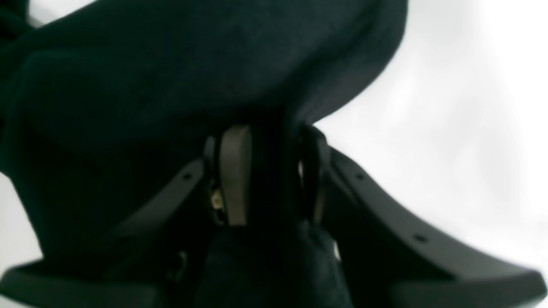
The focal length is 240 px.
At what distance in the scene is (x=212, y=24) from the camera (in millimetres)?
134

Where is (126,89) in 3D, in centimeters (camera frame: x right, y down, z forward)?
(-7.4, -3.2, 11.7)

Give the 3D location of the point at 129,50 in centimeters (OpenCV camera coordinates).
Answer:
(-7.4, -5.3, 11.8)

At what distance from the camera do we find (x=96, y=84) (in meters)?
0.115

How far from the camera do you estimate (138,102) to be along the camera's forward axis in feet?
0.392

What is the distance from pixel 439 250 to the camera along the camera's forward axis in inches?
1.92

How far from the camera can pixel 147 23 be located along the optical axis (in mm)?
121

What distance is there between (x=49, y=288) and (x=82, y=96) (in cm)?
10.5

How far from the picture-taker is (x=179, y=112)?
12.3cm

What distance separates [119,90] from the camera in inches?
4.55

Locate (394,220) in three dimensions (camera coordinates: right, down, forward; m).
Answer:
(0.030, 0.016, 0.058)

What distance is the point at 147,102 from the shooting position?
12.1 centimetres

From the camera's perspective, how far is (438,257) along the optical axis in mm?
47
